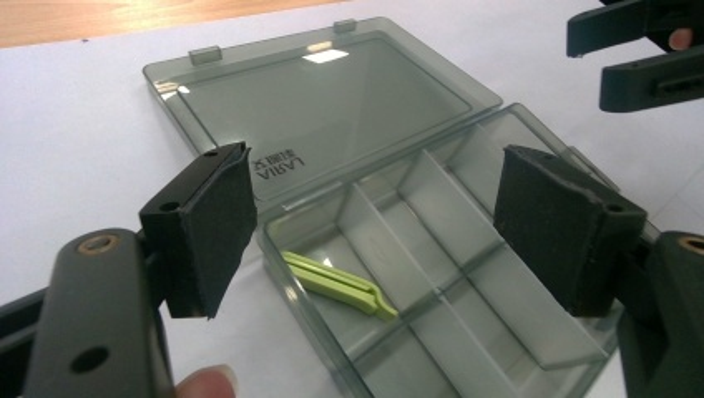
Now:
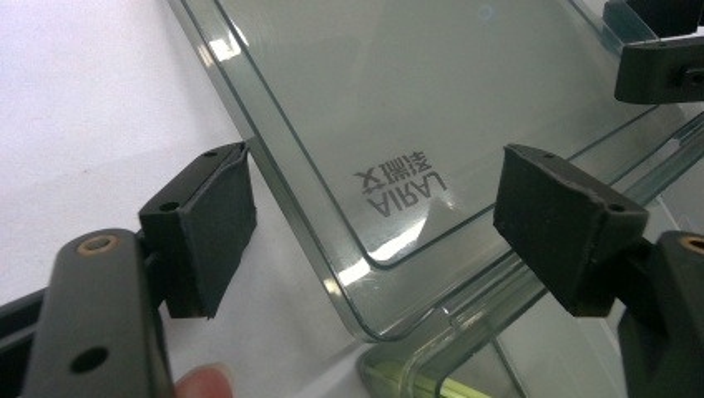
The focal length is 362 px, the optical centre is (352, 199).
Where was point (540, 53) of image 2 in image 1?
[396, 94]
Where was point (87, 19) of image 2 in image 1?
[118, 115]
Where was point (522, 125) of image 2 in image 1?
[380, 135]
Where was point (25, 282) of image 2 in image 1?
[91, 227]
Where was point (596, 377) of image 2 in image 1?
[443, 277]
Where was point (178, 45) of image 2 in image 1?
[162, 120]
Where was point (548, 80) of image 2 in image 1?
[402, 108]
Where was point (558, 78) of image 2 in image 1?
[410, 106]
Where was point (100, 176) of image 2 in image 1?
[124, 182]
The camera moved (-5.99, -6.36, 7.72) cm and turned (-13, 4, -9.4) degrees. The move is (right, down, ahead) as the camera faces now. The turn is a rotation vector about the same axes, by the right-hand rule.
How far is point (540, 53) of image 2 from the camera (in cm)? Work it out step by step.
Same point in image 1: (396, 94)
Lens distortion: small
With the camera's turn undone = (396, 94) rotated by (13, -4, 9.4) degrees = (399, 6)
Parallax in x = 399 - 540 = -141 px
Pixels from centre = 399 - 352 = 47 px
Depth = (focal length × move right - pixels from centre × move ahead) / parallax = (362 × (-5.99) - 47 × 7.72) / (-141) = (-2168.38 - 362.84) / (-141) = -2531.22 / (-141) = 18.0 cm
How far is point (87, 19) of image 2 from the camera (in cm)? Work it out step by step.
Same point in image 1: (118, 115)
Lens distortion: small
With the camera's turn undone = (118, 115) rotated by (13, -4, 9.4) degrees = (81, -32)
Parallax in y = -32 - 19 = -51 px
Pixels from centre = -32 - 199 = -231 px
Depth = (focal length × move down - pixels from centre × move ahead) / parallax = (362 × (-6.36) - (-231) × 7.72) / (-51) = (-2302.32 - (-1783.32)) / (-51) = -519 / (-51) = 10.2 cm
